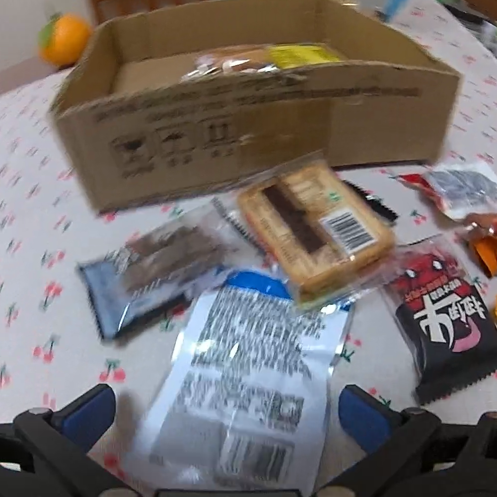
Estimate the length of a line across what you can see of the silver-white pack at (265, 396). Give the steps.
True span ≈ 7.4 cm
Endpoints: (168, 372), (328, 412)
Apparent span = √((328 - 168)² + (412 - 372)²) = 165 px
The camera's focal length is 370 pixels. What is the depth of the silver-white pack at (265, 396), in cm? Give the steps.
Distance from the camera = focal length × true span / apparent span = 370 × 7.4 / 165 = 16.6 cm
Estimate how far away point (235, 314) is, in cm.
17.5
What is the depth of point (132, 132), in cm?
17.8
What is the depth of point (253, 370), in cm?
15.8
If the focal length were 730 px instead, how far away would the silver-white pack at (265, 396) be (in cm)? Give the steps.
Distance from the camera = focal length × true span / apparent span = 730 × 7.4 / 165 = 32.7 cm
